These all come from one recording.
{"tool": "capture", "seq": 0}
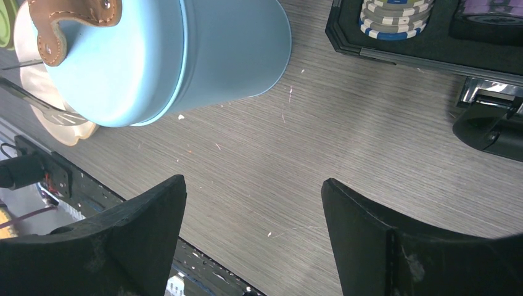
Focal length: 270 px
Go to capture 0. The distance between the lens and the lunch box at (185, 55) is 13.3 cm.
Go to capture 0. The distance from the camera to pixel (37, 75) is 42.5 cm.
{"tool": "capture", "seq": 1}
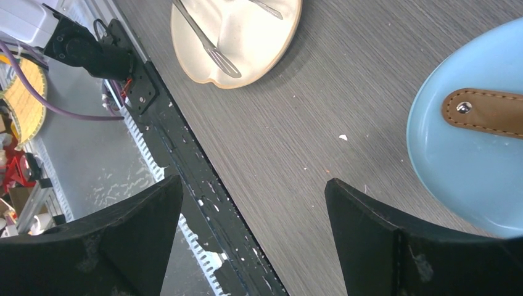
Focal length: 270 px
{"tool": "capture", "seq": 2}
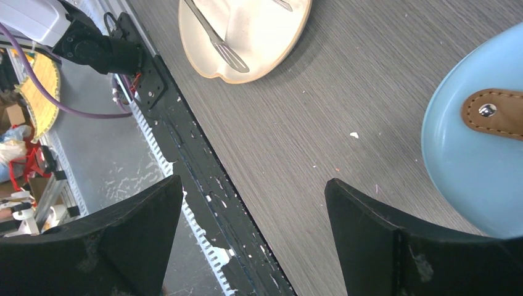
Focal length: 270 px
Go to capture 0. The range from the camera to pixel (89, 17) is 11.6 cm.
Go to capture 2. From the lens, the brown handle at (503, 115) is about 11.1 cm away.
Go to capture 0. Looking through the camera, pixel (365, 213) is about 9.2 cm away.
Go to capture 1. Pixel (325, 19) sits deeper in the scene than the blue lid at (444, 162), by 18.7 cm.
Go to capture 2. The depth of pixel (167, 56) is 47.5 cm.
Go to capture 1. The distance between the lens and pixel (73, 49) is 39.6 cm.
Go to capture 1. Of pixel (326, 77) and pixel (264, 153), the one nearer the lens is pixel (326, 77).
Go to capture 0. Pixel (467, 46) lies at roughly 14.7 cm from the camera.
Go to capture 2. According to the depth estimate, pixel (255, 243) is 40.2 cm from the camera.
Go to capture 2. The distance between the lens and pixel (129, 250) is 8.9 cm.
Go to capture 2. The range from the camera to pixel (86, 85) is 64.2 cm.
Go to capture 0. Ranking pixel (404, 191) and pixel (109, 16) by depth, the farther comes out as pixel (404, 191).
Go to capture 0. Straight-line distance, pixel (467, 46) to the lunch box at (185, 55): 15.3 cm.
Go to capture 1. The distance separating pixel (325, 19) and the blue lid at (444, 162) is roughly 25.0 cm.
